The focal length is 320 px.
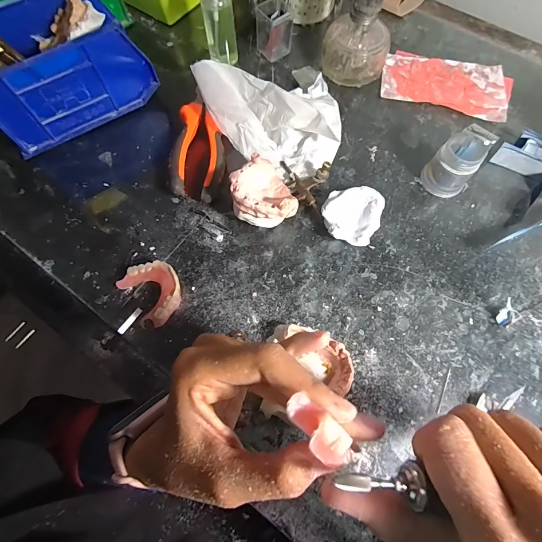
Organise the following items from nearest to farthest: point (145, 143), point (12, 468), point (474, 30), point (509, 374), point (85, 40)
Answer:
point (12, 468), point (509, 374), point (85, 40), point (145, 143), point (474, 30)

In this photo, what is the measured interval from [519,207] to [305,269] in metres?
0.25

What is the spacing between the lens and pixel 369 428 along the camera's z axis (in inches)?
5.31

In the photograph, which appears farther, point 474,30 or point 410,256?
point 474,30

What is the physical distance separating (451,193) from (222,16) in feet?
1.05

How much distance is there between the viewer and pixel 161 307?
28.4 centimetres

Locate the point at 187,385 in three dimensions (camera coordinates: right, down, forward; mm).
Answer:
(-37, 51, 143)

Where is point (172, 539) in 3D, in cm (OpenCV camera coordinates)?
(-7.8, 21.4, 25.6)

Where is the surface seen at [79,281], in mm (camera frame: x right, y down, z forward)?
(-184, 10, 309)

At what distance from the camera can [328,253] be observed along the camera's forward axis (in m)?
0.32

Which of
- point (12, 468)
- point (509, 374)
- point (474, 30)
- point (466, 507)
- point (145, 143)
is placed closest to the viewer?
point (466, 507)

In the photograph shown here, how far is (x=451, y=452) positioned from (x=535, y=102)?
0.46 m

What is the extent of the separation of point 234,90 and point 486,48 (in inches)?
13.61

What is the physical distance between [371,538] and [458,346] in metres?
0.17

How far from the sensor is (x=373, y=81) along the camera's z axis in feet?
1.30

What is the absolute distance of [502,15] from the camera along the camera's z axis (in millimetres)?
513

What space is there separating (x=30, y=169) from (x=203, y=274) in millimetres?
236

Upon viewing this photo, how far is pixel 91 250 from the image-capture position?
1.052 ft

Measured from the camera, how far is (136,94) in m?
0.37

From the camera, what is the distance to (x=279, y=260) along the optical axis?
31.6 cm

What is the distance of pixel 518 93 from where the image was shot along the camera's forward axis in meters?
0.40

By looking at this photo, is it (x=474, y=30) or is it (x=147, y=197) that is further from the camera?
(x=474, y=30)

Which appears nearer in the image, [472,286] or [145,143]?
[472,286]
